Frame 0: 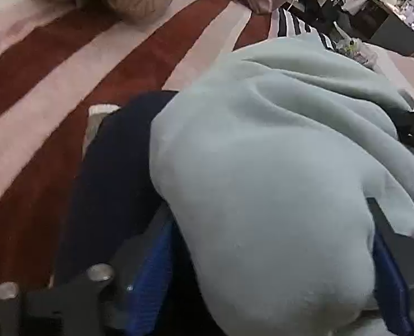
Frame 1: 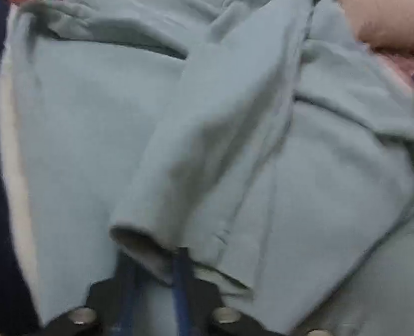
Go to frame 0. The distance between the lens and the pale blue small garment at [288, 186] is 0.10 m.
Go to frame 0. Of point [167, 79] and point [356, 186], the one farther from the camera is point [167, 79].
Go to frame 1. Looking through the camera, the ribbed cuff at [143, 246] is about 0.12 m away.
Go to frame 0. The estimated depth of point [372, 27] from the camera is 1.49 m.
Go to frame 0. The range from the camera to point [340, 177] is 0.10 m.
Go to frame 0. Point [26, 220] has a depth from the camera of 0.26 m.
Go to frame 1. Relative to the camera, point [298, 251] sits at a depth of 0.15 m.
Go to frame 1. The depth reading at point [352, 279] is 0.16 m.
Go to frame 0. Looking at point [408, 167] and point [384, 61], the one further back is point [384, 61].
